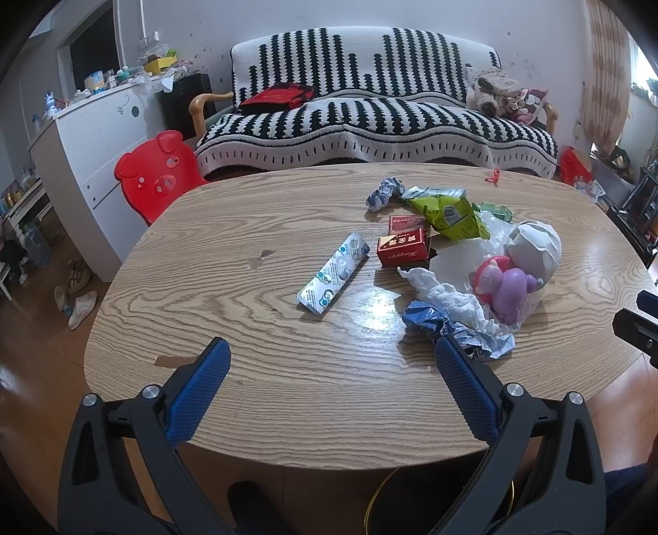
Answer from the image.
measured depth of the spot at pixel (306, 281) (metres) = 0.301
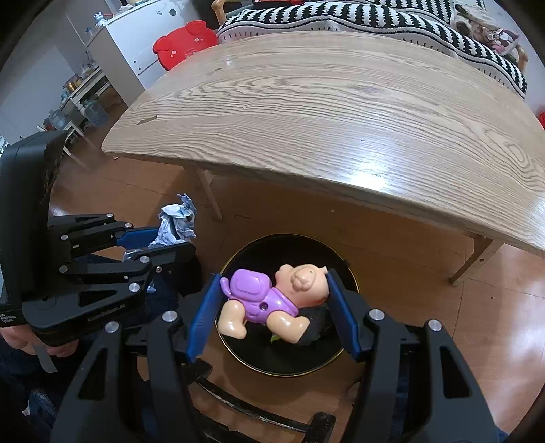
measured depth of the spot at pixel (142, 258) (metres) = 0.122
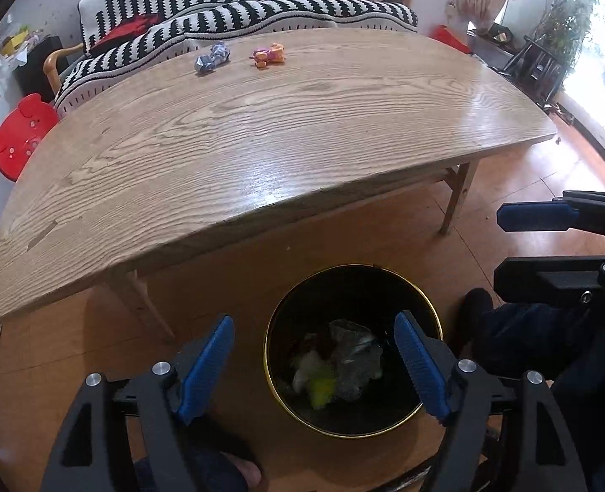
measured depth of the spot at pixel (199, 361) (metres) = 0.077
